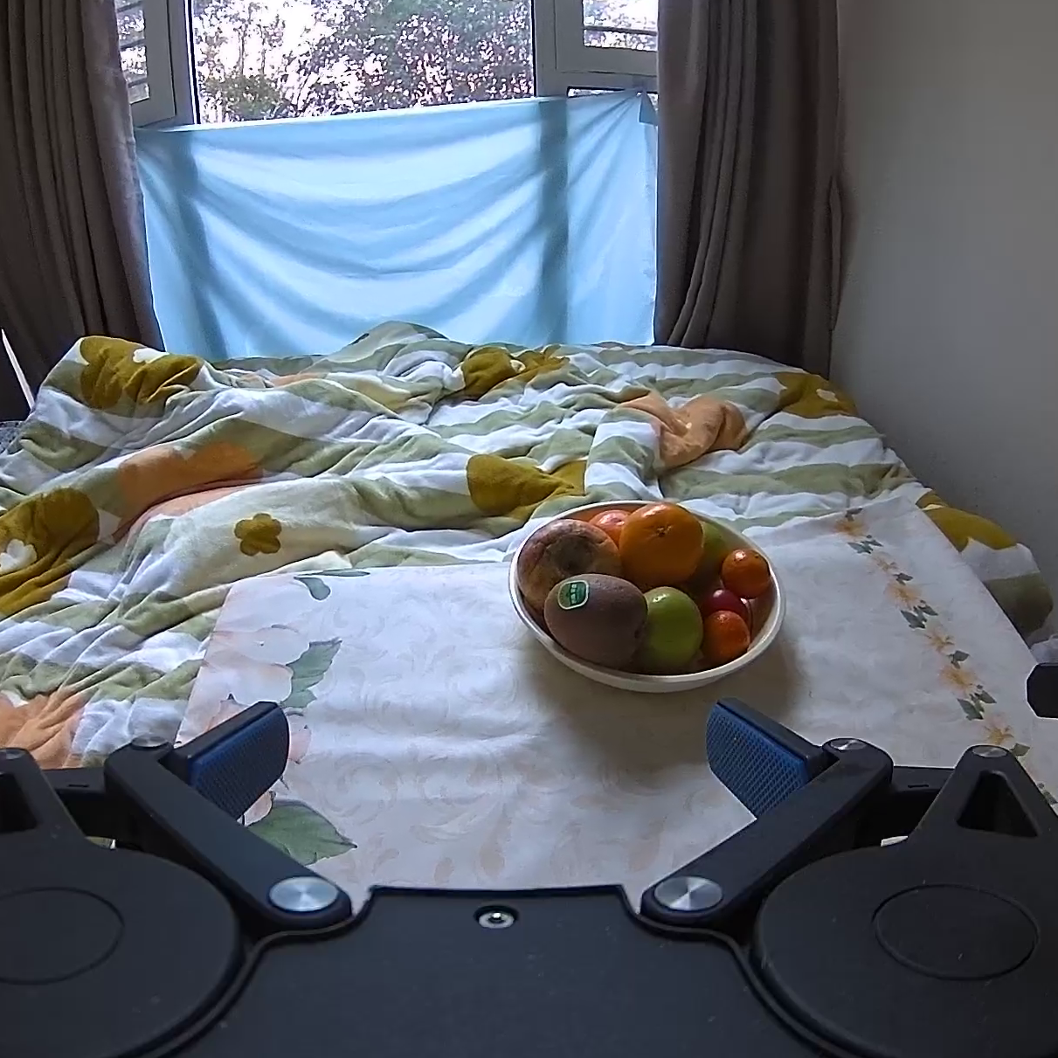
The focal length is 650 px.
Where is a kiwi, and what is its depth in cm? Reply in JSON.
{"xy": [594, 617], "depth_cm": 37.3}
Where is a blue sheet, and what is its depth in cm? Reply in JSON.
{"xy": [483, 222], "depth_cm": 144.1}
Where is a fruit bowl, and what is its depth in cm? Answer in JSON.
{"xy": [769, 605], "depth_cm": 43.4}
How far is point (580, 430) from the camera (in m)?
1.06
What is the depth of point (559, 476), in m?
0.96
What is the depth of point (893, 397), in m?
1.18
